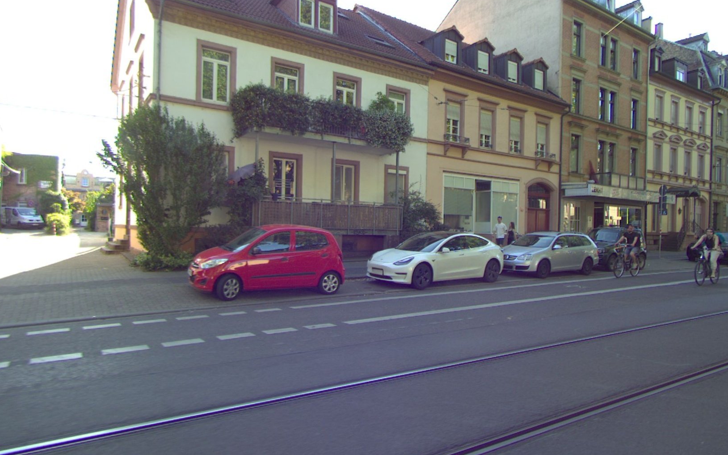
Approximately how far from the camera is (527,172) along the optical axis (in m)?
24.8

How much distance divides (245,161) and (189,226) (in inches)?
108

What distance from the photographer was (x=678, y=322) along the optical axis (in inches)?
285

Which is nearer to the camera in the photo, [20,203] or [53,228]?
[53,228]

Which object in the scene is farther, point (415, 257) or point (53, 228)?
point (53, 228)

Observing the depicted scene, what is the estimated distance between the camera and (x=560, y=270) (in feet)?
52.8

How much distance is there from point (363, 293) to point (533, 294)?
3.88m

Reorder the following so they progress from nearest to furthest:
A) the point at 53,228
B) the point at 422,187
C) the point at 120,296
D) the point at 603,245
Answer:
the point at 120,296
the point at 603,245
the point at 422,187
the point at 53,228

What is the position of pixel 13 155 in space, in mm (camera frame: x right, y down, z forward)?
(-36333, -7188, 43792)

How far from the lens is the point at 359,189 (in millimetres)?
18401

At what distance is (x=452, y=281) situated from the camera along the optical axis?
40.9 feet

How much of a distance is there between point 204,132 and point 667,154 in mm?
36038

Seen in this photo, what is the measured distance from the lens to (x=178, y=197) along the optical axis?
13858mm

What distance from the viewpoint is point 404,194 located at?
18181 mm

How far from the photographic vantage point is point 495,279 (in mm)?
13492

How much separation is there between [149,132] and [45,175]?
4264 centimetres

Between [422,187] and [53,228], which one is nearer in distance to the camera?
[422,187]

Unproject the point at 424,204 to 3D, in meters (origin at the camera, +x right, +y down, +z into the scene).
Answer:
(2.46, -0.90, 18.34)

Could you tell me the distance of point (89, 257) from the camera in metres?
14.6

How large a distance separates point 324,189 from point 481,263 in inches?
275

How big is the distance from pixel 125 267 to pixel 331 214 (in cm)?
690

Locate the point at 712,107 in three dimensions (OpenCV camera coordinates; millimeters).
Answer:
(29743, -9812, 39045)

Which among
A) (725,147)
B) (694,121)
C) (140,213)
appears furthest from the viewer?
(725,147)
